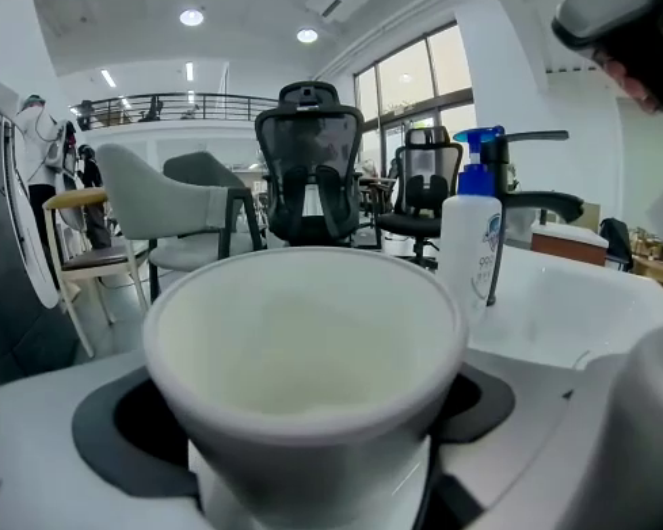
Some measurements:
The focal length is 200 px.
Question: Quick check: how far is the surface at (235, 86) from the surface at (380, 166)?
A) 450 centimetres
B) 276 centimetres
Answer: A) 450 centimetres

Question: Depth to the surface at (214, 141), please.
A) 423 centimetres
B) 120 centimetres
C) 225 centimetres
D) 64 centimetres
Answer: A) 423 centimetres

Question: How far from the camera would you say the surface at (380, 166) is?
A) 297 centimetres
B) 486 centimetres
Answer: B) 486 centimetres

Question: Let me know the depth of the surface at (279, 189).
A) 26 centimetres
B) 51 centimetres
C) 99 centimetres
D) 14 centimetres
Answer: C) 99 centimetres

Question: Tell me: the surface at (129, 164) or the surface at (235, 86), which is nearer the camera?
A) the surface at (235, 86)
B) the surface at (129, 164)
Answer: B) the surface at (129, 164)

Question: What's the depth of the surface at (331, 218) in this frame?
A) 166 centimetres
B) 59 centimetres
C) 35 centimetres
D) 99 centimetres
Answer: D) 99 centimetres

